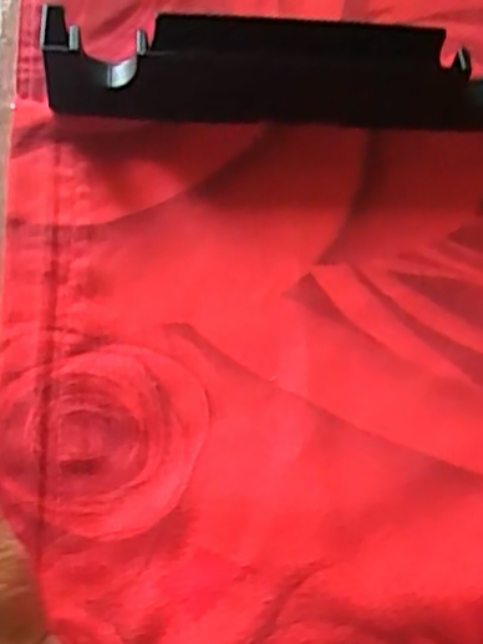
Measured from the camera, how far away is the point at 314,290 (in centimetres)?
29.5

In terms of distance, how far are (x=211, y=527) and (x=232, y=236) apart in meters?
0.117

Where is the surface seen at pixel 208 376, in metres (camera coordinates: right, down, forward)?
(-0.012, 0.020, 0.270)

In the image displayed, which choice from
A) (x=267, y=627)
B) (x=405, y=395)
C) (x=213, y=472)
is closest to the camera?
(x=267, y=627)

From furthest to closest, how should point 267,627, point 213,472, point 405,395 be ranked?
point 405,395 > point 213,472 > point 267,627

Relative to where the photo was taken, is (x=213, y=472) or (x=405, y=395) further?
(x=405, y=395)

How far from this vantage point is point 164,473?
9.70 inches

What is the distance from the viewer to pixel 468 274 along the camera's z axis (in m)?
0.306

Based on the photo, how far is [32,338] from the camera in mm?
268

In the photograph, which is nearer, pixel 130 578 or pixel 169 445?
pixel 130 578

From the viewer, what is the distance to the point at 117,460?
0.814ft

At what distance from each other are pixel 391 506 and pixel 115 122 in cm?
18.6

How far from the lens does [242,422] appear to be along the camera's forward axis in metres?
0.259

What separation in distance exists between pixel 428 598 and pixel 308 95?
0.660ft

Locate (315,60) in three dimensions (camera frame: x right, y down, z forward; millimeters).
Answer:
(28, -98, 323)

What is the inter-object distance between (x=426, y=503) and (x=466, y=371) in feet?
0.186

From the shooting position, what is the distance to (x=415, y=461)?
10.16 inches

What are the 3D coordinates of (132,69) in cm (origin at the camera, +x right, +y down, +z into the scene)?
(-4.2, -9.4, 31.7)

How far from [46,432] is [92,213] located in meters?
0.092

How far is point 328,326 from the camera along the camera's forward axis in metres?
0.287

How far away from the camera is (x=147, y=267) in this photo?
293 millimetres

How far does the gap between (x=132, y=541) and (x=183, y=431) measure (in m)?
0.041
